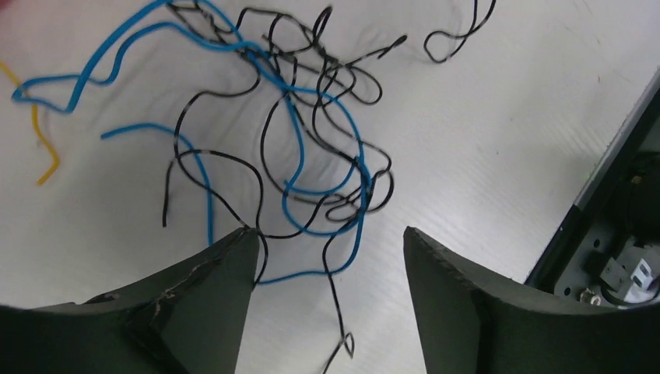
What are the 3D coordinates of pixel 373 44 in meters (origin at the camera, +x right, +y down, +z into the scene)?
(0.019, -0.070, 0.161)

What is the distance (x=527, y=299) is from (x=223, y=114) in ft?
0.416

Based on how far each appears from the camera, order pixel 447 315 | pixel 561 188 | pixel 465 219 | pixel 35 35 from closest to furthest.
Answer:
1. pixel 447 315
2. pixel 35 35
3. pixel 465 219
4. pixel 561 188

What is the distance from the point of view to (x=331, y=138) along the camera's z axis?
6.36 inches

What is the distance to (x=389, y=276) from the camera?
18.6cm

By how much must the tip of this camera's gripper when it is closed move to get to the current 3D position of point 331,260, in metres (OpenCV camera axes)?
(0.000, 0.017, 0.023)

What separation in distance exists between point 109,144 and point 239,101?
0.053 m

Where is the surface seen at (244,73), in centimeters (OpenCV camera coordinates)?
(-3.8, -5.0, 14.3)

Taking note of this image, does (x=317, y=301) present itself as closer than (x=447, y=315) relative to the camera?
No

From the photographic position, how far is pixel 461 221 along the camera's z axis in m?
0.198

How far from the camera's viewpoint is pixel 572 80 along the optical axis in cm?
20.9

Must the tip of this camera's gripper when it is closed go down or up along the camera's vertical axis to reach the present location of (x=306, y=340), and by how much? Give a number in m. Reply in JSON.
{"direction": "down", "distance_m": 0.059}

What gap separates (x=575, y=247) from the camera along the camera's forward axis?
23.2 cm

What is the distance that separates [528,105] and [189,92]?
18.6cm

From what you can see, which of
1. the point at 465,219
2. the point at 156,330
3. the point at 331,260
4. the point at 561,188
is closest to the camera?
the point at 156,330

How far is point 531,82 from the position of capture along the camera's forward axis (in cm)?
19.8

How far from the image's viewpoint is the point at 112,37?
126mm

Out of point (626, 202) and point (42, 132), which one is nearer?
point (42, 132)

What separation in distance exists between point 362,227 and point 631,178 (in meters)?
0.204

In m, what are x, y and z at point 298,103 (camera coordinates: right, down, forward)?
(-0.016, -0.040, 0.153)

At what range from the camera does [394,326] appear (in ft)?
0.637

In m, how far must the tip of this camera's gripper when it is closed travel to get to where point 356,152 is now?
0.043

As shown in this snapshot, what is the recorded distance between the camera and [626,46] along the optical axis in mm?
221

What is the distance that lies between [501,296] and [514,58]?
16.9 centimetres

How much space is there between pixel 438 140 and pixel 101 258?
0.549 feet

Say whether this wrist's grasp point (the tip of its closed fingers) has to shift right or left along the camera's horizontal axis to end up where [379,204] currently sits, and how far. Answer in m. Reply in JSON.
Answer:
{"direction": "right", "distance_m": 0.025}

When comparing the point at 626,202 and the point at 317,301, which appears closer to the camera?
the point at 317,301
